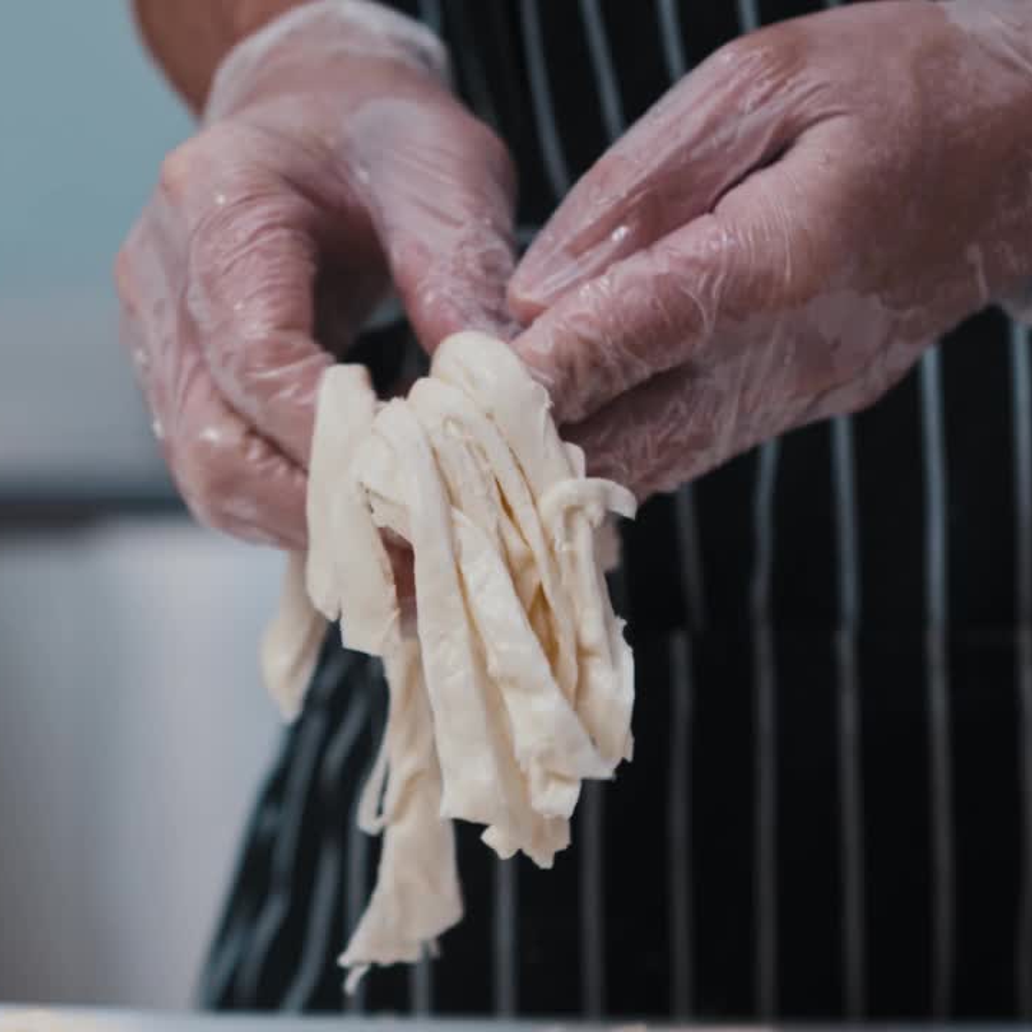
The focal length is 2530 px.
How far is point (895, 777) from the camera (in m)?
0.950
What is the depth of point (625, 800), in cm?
95.2
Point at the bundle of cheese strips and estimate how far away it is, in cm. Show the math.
Location: (466, 625)
Edges: (450, 338), (455, 922)
Size in the image = √((455 - 450)² + (922 - 338)²) = 584 px
Physical size ≈ 16.5 cm
Depth = focal length · physical size / size in the image = 2530 · 16.5 / 584 = 71.5 cm
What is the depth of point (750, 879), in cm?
95.2
